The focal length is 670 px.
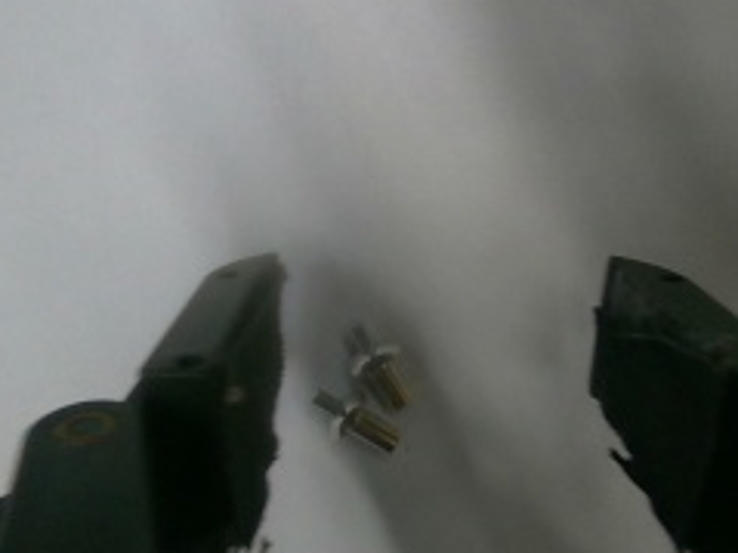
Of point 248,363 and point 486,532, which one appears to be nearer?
point 248,363

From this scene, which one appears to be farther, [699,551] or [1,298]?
[1,298]

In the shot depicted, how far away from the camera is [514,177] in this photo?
119 millimetres

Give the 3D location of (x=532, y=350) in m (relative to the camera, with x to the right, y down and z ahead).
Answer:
(0.030, 0.013, 0.122)

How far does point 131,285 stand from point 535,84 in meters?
0.08

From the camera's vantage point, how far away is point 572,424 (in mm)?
123

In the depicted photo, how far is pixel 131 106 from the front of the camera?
119 mm

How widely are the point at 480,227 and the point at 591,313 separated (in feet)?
0.08

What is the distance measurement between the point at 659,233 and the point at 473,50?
0.152ft

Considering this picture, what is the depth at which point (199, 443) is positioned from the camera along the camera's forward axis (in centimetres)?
6.9

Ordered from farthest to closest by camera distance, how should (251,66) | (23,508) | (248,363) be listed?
(251,66) > (248,363) > (23,508)

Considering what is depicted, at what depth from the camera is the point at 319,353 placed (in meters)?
0.12

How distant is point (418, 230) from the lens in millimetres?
120

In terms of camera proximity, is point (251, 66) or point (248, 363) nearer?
point (248, 363)

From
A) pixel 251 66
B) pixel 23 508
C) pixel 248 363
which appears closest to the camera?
pixel 23 508

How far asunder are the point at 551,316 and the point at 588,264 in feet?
0.04

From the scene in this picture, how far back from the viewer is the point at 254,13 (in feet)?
0.39

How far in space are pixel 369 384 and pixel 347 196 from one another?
3.4 cm

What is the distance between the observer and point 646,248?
12.0 cm

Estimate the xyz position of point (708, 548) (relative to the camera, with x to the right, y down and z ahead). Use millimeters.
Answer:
(36, 29, 71)

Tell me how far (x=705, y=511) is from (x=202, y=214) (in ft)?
0.29

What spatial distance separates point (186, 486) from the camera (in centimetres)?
7.1

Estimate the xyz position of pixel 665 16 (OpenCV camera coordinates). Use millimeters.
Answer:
(52, -45, 116)
